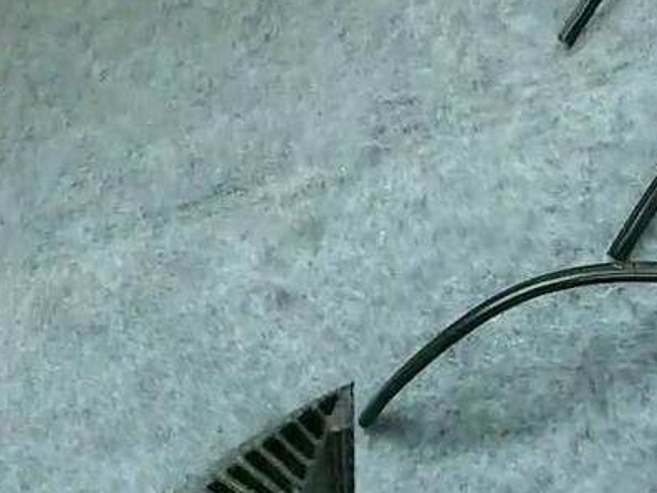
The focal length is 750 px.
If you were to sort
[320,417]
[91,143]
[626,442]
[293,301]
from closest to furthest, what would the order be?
1. [320,417]
2. [626,442]
3. [293,301]
4. [91,143]

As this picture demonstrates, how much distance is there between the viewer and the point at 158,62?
28.5 cm

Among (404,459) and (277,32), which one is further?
(277,32)

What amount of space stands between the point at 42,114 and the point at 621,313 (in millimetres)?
228

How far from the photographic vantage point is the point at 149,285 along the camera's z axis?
0.828ft

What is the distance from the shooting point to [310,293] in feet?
0.745

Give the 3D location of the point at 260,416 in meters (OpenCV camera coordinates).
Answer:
(-0.020, 0.050, 0.221)

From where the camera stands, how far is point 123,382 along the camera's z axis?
244mm

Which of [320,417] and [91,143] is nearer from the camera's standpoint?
[320,417]

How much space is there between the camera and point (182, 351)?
239 millimetres

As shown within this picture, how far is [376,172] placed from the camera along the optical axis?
0.231 metres

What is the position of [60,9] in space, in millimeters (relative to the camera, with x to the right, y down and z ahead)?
(-109, -96, 321)

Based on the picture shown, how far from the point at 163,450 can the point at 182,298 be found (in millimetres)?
48

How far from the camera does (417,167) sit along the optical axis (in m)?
0.226

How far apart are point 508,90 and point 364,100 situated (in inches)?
1.81

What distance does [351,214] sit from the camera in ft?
0.755

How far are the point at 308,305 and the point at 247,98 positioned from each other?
79 mm

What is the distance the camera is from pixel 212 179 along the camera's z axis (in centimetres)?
25.6

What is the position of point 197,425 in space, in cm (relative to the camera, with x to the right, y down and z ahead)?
(-4.0, 5.5, 22.9)

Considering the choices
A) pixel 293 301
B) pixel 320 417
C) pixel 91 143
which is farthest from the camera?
pixel 91 143

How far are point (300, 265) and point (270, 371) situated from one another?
3.3cm

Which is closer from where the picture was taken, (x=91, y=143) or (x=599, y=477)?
(x=599, y=477)

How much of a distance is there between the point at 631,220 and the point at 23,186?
0.217 metres
